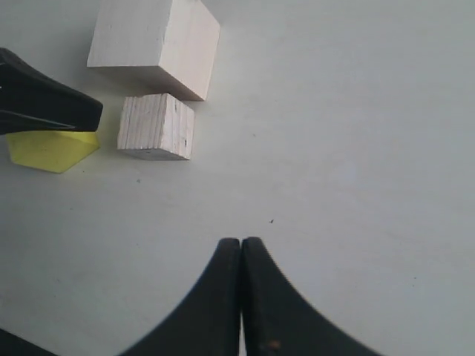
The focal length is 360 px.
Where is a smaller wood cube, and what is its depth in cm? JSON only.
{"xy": [157, 124], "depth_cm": 31.0}
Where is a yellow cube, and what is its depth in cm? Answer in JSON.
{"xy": [52, 151], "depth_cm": 37.3}
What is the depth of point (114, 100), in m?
0.40
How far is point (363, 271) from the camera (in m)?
0.27
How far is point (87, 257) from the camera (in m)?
0.38
